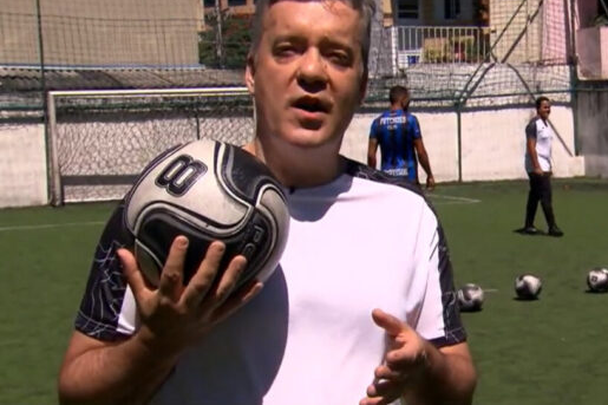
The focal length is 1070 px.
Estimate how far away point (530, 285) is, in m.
9.09
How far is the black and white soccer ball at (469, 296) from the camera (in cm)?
858.6
